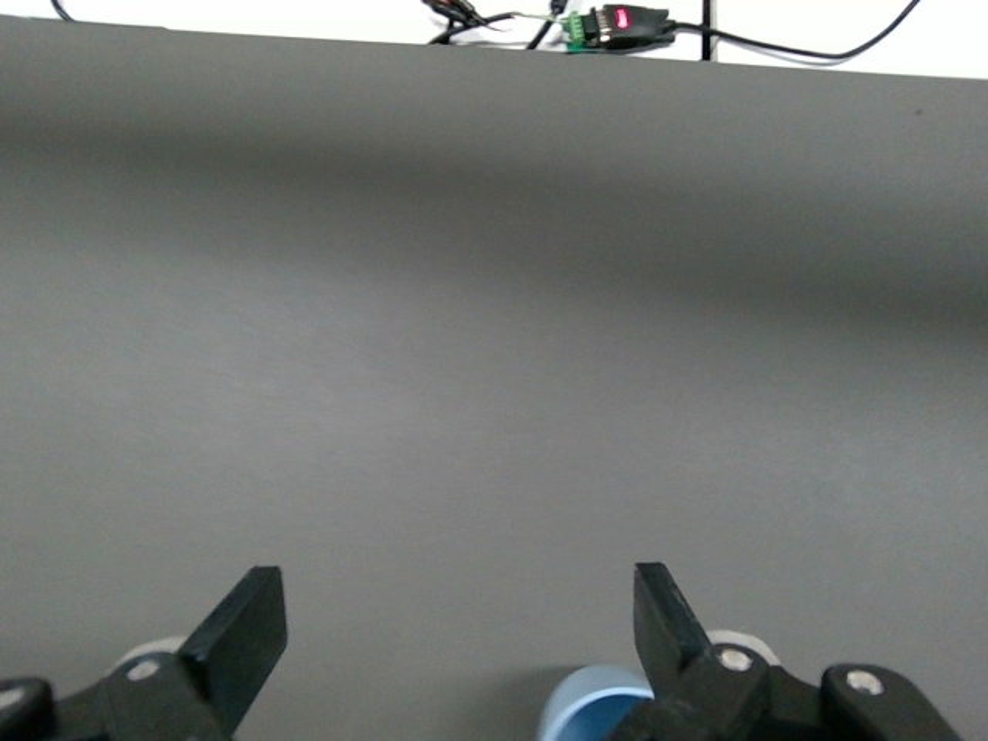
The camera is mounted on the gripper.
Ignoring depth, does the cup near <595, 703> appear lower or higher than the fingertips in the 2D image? The cup near <595, 703> is lower in the 2D image.
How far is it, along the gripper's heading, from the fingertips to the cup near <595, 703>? 130mm from the fingertips.
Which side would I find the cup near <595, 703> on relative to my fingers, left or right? My answer: right.
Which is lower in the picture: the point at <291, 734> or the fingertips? In the picture, the point at <291, 734> appears lower than the fingertips.
